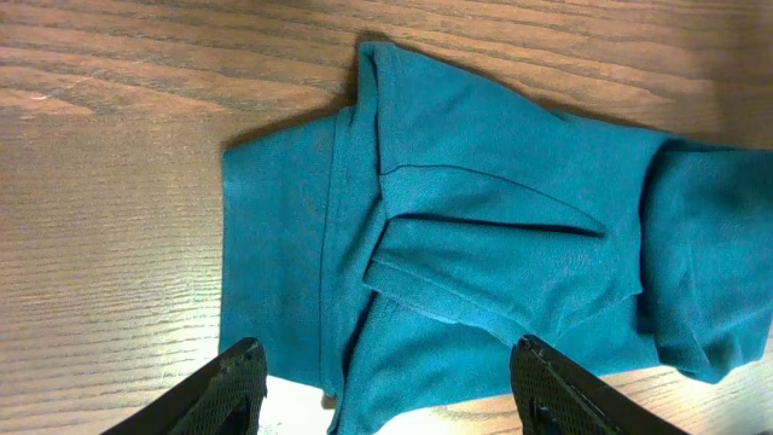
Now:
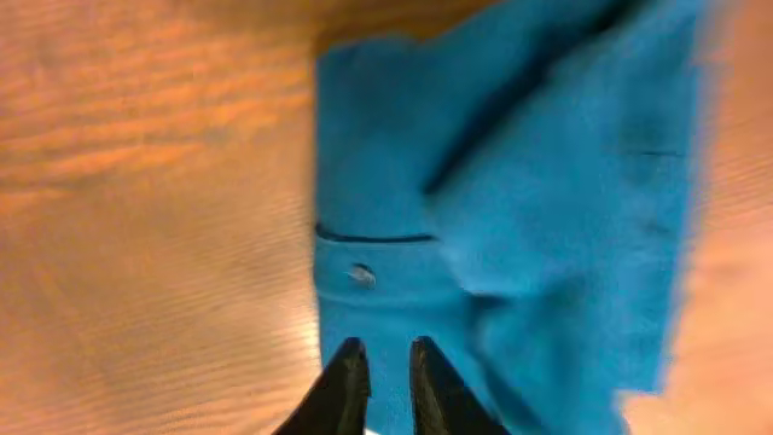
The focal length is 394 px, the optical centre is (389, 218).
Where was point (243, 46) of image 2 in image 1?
[417, 42]
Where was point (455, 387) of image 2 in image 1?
on the gripper
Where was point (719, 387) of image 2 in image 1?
[661, 376]
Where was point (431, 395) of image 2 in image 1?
on the gripper
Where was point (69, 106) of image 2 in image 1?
[261, 40]
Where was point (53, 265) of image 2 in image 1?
[187, 177]
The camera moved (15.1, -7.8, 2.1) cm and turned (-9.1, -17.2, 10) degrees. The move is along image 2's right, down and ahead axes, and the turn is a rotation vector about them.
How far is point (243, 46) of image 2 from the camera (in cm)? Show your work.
Match in image 1: (417, 42)
Lens distortion: small
With the camera's turn undone = (417, 42) rotated by (9.1, 17.2, -10) degrees = (507, -67)
Disparity in x = 507 - 243 = 264 px
Pixels from centre = 507 - 389 = 118 px
Depth = (focal length · move right - pixels from centre · move ahead) / disparity = (394 · 15.1 - 118 · 2.1) / 264 = (5949.4 - 247.8) / 264 = 5701.6 / 264 = 21.6 cm
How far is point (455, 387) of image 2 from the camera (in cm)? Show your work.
Match in image 1: it moves with the camera, so can't triangulate
Depth ≈ 6.8 cm
